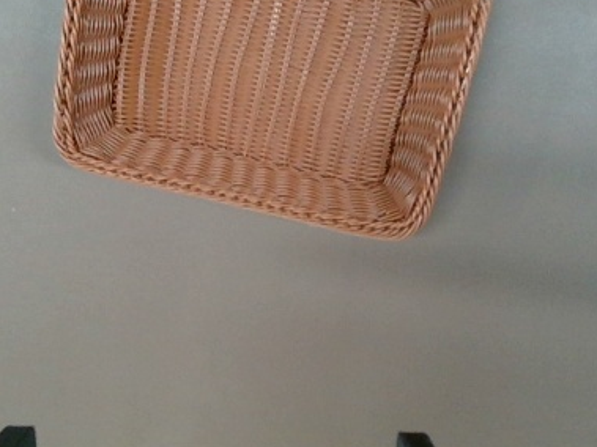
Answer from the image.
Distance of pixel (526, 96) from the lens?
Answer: around 59.3 cm
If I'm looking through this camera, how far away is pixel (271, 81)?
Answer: around 57.6 cm
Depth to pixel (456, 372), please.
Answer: around 66.5 cm
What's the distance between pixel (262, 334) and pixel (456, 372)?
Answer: around 21.2 cm
